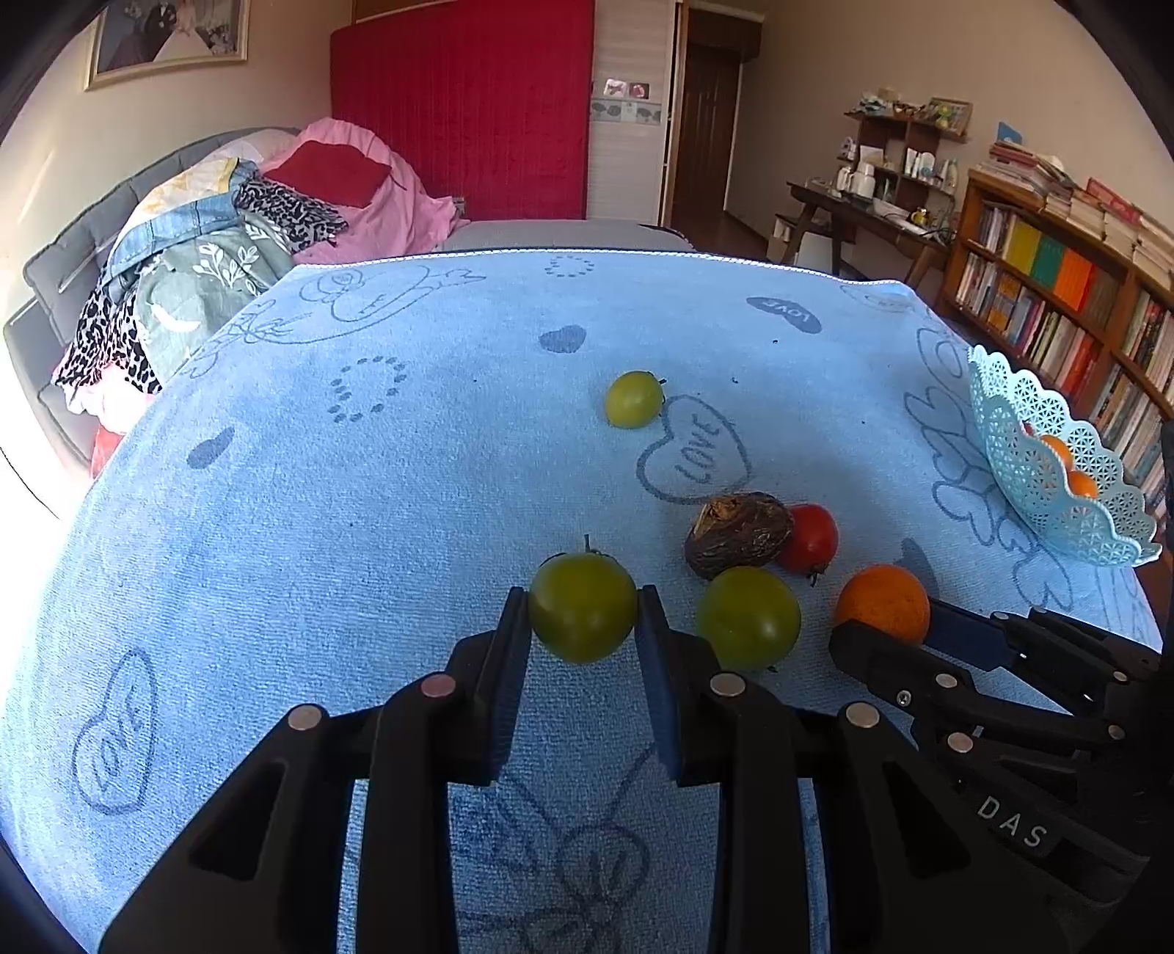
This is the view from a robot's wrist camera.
Question: Toward the blue towel near x=367, y=513: must the green tomato near x=584, y=620 shift left or right in the frame?
(A) left
(B) right
Answer: A

Question: Which direction, right or left, would a robot push the orange near x=885, y=603 to get it to the blue towel near x=367, y=513?
(A) left
(B) right
Answer: A

Question: At a 5.6 cm opening, is the green tomato near x=584, y=620 too wide for the gripper fingers?
(A) No
(B) Yes
Answer: A

Question: Does the blue towel near x=367, y=513 lie farther from the camera than the green tomato near x=584, y=620, or closer to it?
(A) closer
(B) farther
Answer: B

